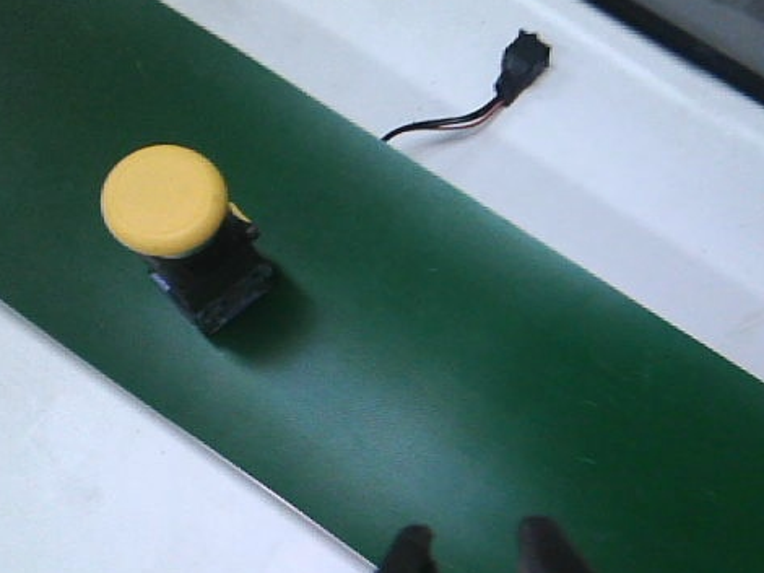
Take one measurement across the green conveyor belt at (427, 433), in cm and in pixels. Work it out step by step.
Actual size: about 14.1 cm
Edge pixels: (356, 547), (545, 247)
Apparent size = sqrt((545 - 356)^2 + (547 - 247)^2) = 355 px
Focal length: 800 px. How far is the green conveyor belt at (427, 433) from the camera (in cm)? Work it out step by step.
Depth = focal length * actual size / apparent size = 800 * 14.1 / 355 = 31.8 cm
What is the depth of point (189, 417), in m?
0.305
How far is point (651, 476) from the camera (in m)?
0.309
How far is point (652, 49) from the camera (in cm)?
45.2
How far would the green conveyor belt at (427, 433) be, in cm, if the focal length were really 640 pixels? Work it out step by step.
Depth = focal length * actual size / apparent size = 640 * 14.1 / 355 = 25.4 cm
